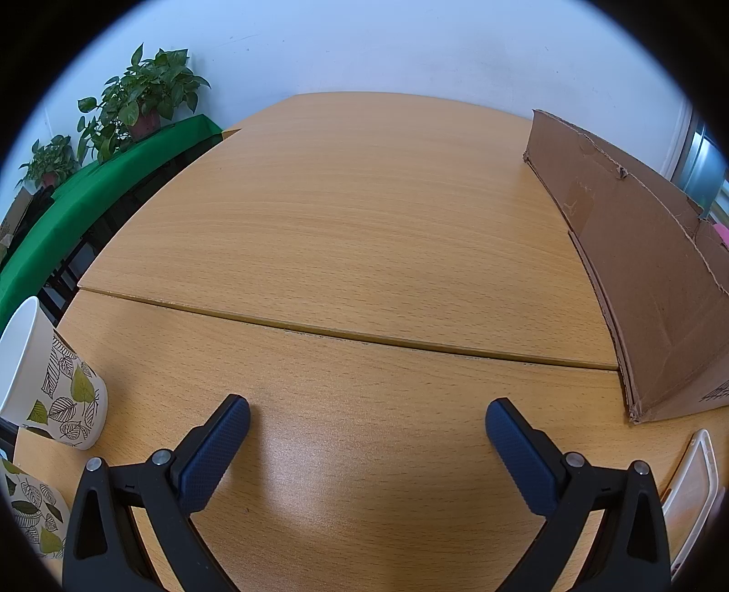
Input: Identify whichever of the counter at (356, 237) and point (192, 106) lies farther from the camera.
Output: point (192, 106)
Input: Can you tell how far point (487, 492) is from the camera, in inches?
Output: 3.4 in
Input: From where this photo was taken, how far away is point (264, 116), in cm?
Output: 42.9 cm
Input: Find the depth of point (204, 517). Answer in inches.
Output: 3.1 in
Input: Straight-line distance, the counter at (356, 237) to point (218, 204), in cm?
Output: 13.6 cm
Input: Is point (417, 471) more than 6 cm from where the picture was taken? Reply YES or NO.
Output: YES
